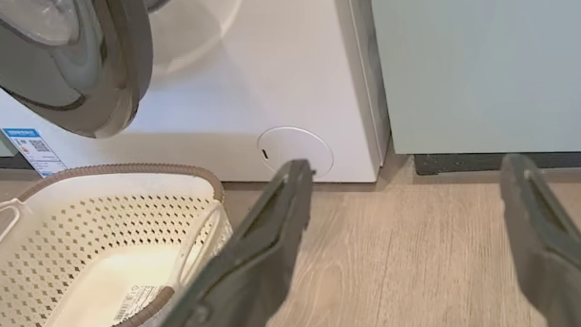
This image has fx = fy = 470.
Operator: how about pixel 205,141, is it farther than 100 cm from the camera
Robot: no
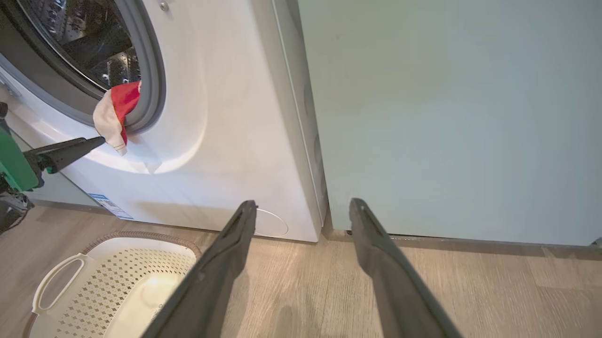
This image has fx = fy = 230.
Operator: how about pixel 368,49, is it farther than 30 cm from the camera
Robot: no
